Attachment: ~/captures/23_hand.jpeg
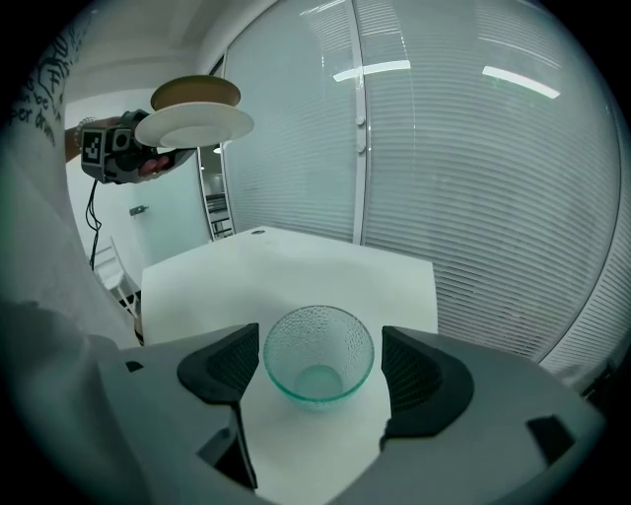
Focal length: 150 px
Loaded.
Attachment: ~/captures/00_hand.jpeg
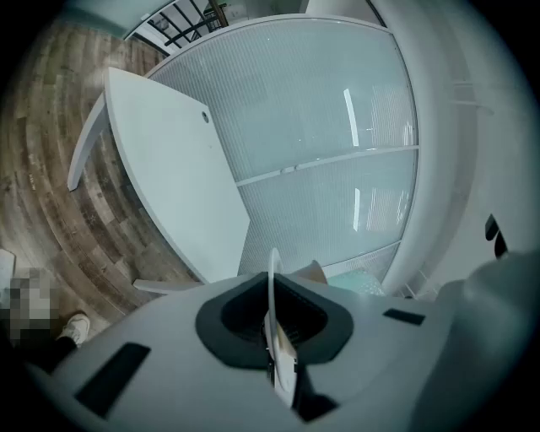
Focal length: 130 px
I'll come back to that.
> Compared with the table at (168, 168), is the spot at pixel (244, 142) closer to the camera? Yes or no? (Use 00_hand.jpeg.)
no
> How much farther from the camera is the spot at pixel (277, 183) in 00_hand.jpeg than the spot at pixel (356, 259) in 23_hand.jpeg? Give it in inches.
18.1
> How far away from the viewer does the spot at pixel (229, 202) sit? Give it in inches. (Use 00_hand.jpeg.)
25.7
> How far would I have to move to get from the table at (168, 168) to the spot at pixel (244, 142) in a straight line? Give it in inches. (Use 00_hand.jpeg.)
22.3
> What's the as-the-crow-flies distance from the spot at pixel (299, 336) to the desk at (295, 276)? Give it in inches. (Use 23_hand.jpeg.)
10.0
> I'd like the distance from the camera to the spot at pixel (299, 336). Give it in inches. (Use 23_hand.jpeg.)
4.0
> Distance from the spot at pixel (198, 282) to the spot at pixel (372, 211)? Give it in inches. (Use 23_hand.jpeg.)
23.1
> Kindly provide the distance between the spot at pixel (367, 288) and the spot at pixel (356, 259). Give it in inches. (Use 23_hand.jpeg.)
4.9
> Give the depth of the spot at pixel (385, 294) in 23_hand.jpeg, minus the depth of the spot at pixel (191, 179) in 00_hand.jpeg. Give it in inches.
-4.0
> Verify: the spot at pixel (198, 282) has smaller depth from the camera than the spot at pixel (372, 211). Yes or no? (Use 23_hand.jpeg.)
yes
